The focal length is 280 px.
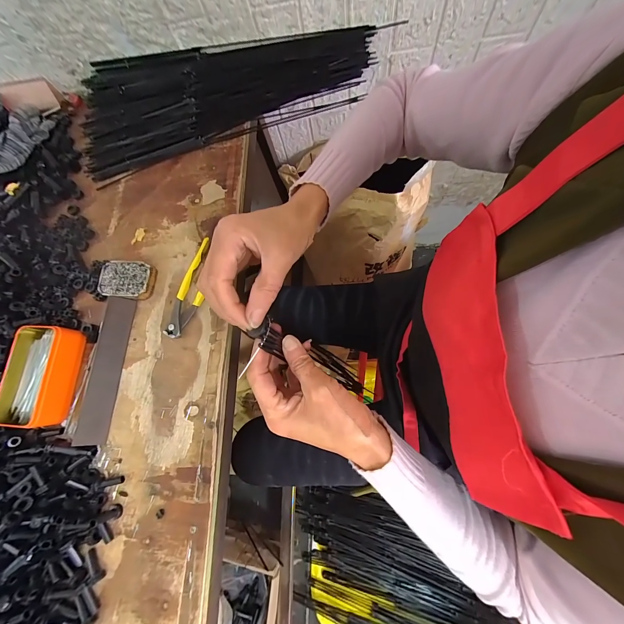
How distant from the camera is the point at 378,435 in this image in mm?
231

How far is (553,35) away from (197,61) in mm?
533

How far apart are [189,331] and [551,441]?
430 mm

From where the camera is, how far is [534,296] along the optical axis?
20.3cm

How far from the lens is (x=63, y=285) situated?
1.525 ft

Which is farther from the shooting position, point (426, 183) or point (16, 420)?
point (426, 183)

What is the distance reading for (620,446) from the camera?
153 mm

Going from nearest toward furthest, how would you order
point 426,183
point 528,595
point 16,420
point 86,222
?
point 528,595
point 16,420
point 86,222
point 426,183

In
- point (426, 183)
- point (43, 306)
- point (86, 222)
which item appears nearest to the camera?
point (43, 306)

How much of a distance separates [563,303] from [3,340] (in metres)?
0.661

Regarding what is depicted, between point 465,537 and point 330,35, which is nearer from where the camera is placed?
point 465,537

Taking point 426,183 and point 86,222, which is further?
point 426,183

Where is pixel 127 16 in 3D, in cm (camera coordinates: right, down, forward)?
(-30.0, -48.0, 45.0)

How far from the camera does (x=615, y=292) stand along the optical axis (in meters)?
0.157

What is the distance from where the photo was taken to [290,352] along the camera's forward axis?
253mm

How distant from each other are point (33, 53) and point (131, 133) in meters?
0.235

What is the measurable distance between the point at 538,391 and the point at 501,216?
0.420ft

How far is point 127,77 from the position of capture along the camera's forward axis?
512 millimetres

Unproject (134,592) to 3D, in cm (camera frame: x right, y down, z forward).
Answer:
(-22.2, 35.1, 34.7)

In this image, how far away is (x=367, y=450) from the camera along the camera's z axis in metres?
0.224

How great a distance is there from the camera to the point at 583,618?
20.4cm

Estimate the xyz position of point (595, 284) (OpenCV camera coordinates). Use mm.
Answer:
(171, -17, 167)

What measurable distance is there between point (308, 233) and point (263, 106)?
1.287ft
